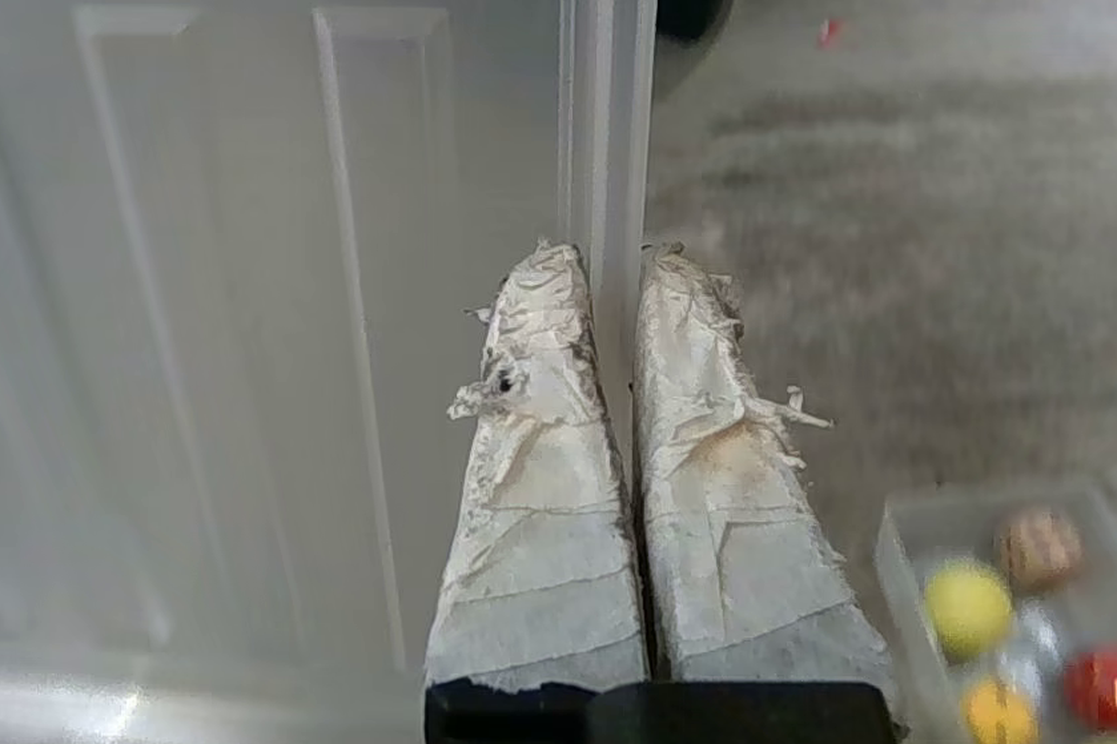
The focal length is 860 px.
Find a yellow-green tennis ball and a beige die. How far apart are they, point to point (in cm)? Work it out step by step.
Yellow-green tennis ball: pixel (965, 608), depth ≈ 65.2 cm
Beige die: pixel (1037, 546), depth ≈ 68.4 cm
Offset across the image ≈ 8.4 cm
Depth offset = 68.4 - 65.2 = 3.2 cm
Distance = sqrt(offset across the image^2 + depth offset^2) = sqrt(8.4^2 + 3.2^2) = 9.0 cm
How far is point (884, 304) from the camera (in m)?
0.907
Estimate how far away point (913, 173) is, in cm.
102.5
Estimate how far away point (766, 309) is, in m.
0.908
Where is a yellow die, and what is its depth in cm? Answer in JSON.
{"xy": [997, 714], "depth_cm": 60.8}
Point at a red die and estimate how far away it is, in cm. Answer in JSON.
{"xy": [1115, 686], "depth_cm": 62.1}
